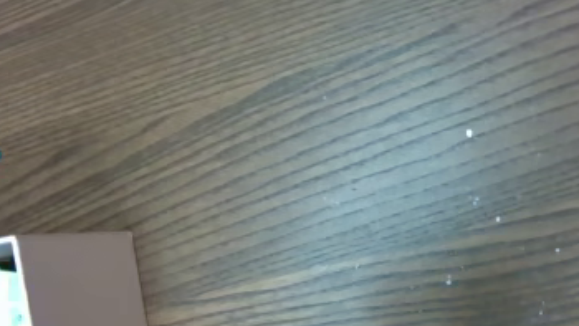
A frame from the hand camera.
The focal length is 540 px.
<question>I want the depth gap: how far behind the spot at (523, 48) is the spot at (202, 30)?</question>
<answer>0.052 m</answer>
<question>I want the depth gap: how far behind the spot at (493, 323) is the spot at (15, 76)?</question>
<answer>0.098 m</answer>
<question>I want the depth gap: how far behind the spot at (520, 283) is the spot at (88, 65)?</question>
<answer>0.085 m</answer>
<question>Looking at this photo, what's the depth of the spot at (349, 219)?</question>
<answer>0.322 m</answer>
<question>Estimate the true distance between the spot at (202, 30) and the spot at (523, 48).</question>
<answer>0.198 m</answer>
